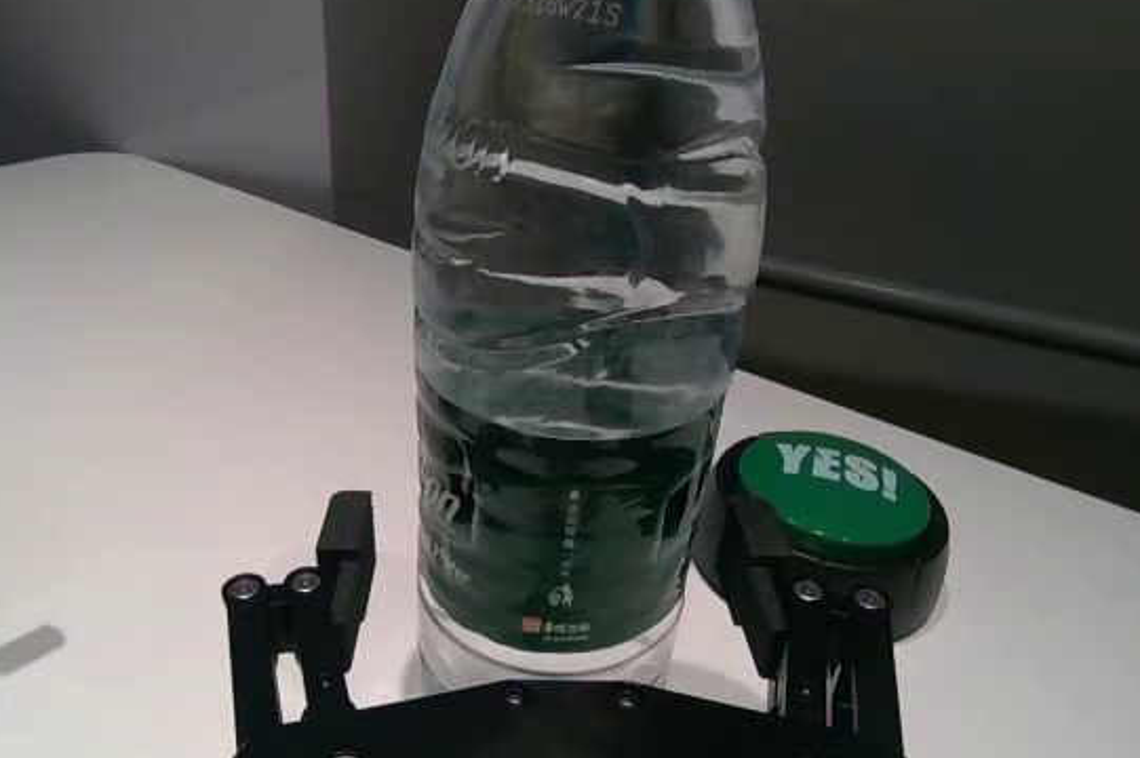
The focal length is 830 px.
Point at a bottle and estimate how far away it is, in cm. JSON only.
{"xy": [588, 201], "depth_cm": 12.3}
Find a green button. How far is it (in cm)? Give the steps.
Pixel: (848, 500)
Endpoints: (747, 451), (917, 536)
Apparent span = sqrt((917 - 747)**2 + (536 - 451)**2) = 190 px
True span ~ 6.0 cm
Distance = focal length * true span / apparent span = 830 * 6.0 / 190 = 26.2 cm
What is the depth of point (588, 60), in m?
0.116
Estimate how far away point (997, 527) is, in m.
0.322
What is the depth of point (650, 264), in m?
0.128
